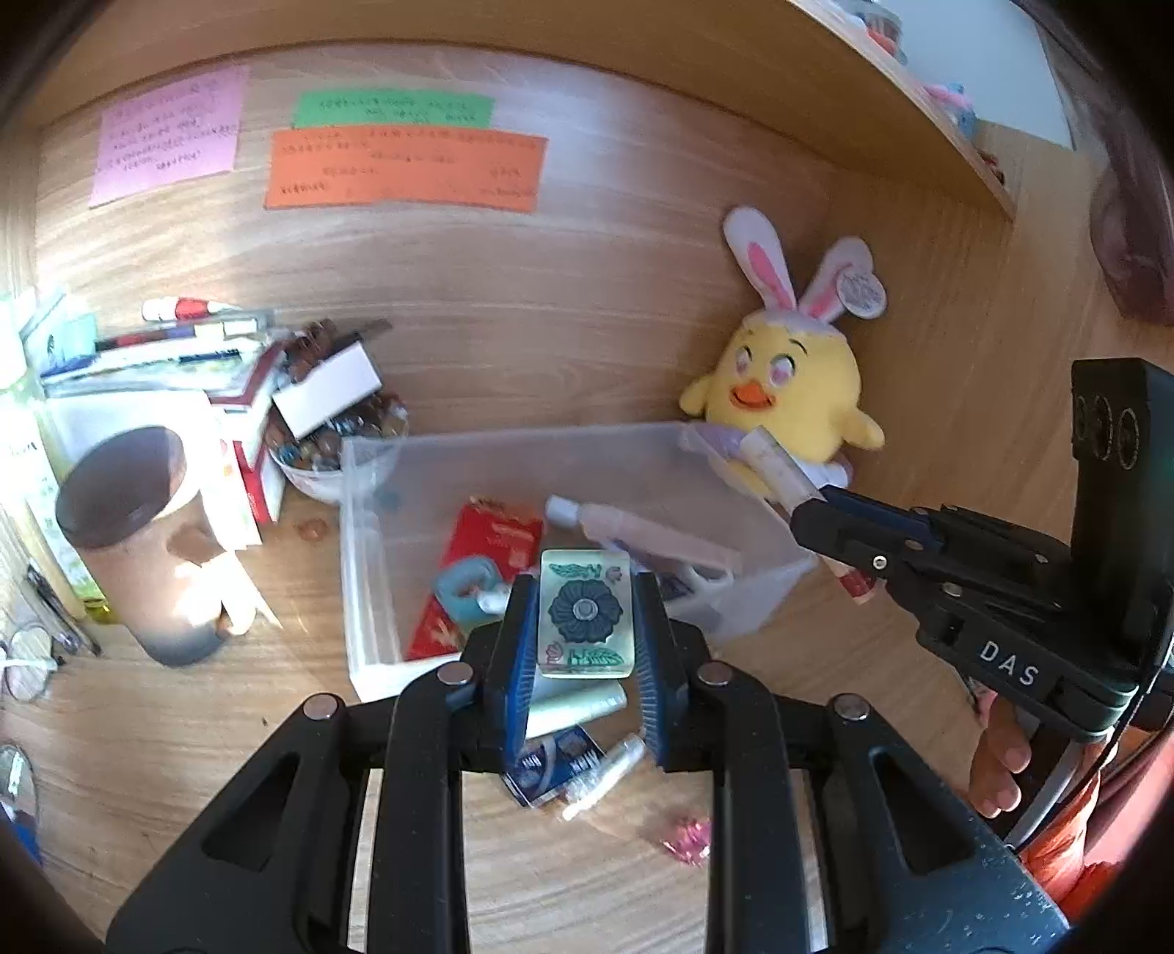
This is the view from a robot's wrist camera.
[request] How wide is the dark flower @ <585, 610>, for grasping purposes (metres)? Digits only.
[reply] 0.018
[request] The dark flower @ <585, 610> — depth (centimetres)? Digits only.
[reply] 11.9
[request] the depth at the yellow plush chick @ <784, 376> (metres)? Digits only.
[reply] 0.350
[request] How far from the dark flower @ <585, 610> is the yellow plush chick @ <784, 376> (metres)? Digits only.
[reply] 0.309
